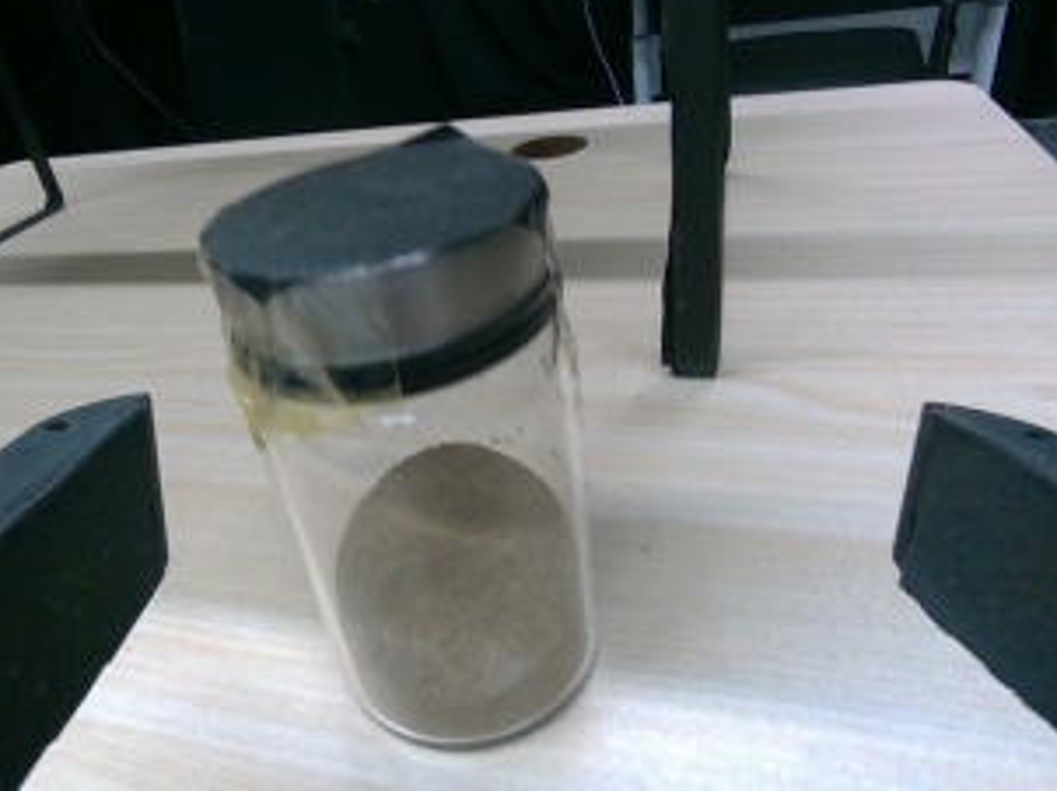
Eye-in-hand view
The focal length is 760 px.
Depth to the jar, please.
3.8 in
open gripper how much for the jar?
2.1 in
Along its longest axis, how long is the jar?
4.5 in
